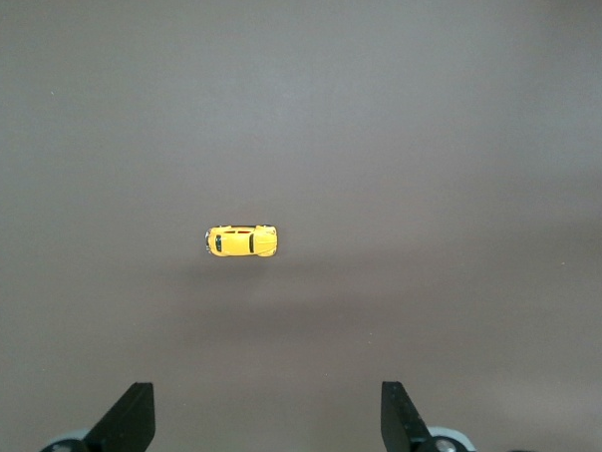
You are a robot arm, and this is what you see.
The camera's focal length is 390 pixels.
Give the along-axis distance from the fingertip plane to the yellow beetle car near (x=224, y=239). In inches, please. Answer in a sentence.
Only counting the approach direction, the yellow beetle car near (x=224, y=239) is forward of the fingertip plane by 16.6 inches.

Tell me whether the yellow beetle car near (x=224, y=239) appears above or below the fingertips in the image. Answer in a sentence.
The yellow beetle car near (x=224, y=239) appears above the fingertips in the image.

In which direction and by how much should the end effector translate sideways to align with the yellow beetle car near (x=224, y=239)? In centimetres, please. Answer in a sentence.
Measured left/right from the fingertips, the yellow beetle car near (x=224, y=239) sits 9.3 centimetres to the left.

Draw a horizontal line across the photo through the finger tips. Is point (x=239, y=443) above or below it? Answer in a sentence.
Point (x=239, y=443) appears below the finger tips in the photo.

